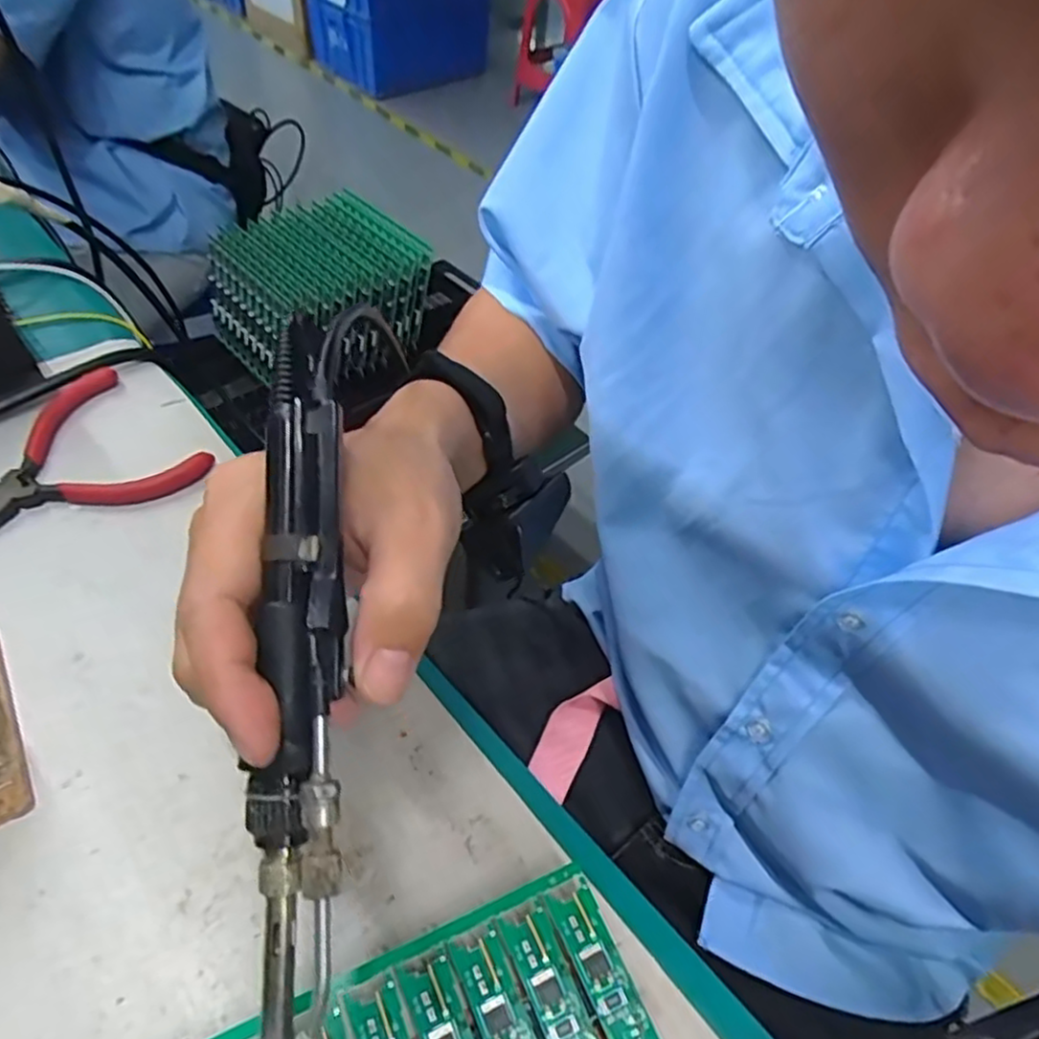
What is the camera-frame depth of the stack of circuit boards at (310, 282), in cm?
79.6
